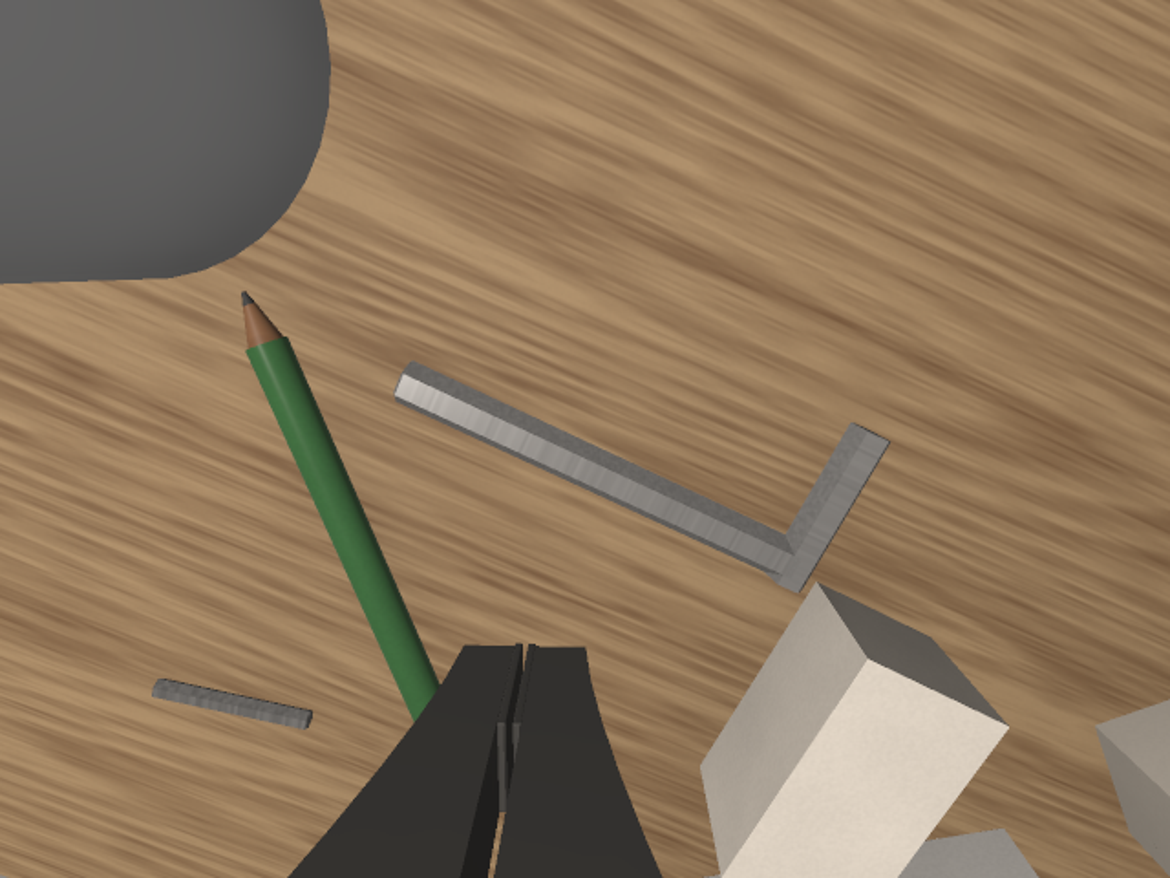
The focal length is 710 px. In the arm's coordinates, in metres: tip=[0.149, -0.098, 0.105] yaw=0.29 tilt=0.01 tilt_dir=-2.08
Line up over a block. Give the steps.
Block: pixel (843, 749)
Going straight down, the gripper lands at: (548, 565)
Offset right in the image ≈ 0.050 m
Offset up in the image ≈ -0.019 m
Image right, in the arm's axes = (cos(yaw), sin(yaw)) = (cos(0.29), sin(0.29)) = (0.958, 0.286)
Image up, in the arm's axes = (-sin(yaw), cos(yaw)) = (-0.286, 0.958)
Move = offset right × image right + offset up × image up = 0.050 × (0.958, 0.286) + (-0.019) × (-0.286, 0.958) = (0.053, -0.004) m
Target = tip + move = (0.149, -0.098) + (0.053, -0.004) = (0.202, -0.102) m
Distance to move = √(0.053² + (-0.004)²) = 0.053 m
Lined up to begin with (within 0.02 m)? 0.053 ≥ 0.02, so no
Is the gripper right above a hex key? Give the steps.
Hex key: pixel (653, 489)
Going straight down, the gripper lands at: (548, 565)
Offset right in the image ≈ 0.019 m
Offset up in the image ≈ 0.018 m
Image right, in the arm's axes = (cos(yaw), sin(yaw)) = (cos(0.29), sin(0.29)) = (0.958, 0.286)
Image up, in the arm's axes = (-sin(yaw), cos(yaw)) = (-0.286, 0.958)
Move = offset right × image right + offset up × image up = 0.019 × (0.958, 0.286) + 0.018 × (-0.286, 0.958) = (0.013, 0.023) m
Target = tip + move = (0.149, -0.098) + (0.013, 0.023) = (0.162, -0.075) m
Distance to move = √(0.013² + 0.023²) = 0.026 m
Lined up (within 0.02 m)? 0.026 ≥ 0.02, so no
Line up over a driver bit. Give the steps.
Driver bit: pixel (233, 703)
Going straight down, the gripper lands at: (548, 565)
Offset right in the image ≈ -0.065 m
Offset up in the image ≈ -0.030 m
Image right, in the arm's axes = (cos(yaw), sin(yaw)) = (cos(0.29), sin(0.29)) = (0.958, 0.286)
Image up, in the arm's axes = (-sin(yaw), cos(yaw)) = (-0.286, 0.958)
Move = offset right × image right + offset up × image up = -0.065 × (0.958, 0.286) + (-0.030) × (-0.286, 0.958) = (-0.054, -0.047) m
Target = tip + move = (0.149, -0.098) + (-0.054, -0.047) = (0.095, -0.145) m
Distance to move = √((-0.054)² + (-0.047)²) = 0.072 m
Lined up to begin with (within 0.02 m)? 0.072 ≥ 0.02, so no
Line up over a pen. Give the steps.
Pen: pixel (339, 505)
Going straight down, the gripper lands at: (548, 565)
Offset right in the image ≈ -0.037 m
Offset up in the image ≈ 0.014 m
Image right, in the arm's axes = (cos(yaw), sin(yaw)) = (cos(0.29), sin(0.29)) = (0.958, 0.286)
Image up, in the arm's axes = (-sin(yaw), cos(yaw)) = (-0.286, 0.958)
Move = offset right × image right + offset up × image up = -0.037 × (0.958, 0.286) + 0.014 × (-0.286, 0.958) = (-0.039, 0.003) m
Target = tip + move = (0.149, -0.098) + (-0.039, 0.003) = (0.110, -0.095) m
Distance to move = √((-0.039)² + 0.003²) = 0.039 m
Lined up to begin with (within 0.02 m)? 0.039 ≥ 0.02, so no
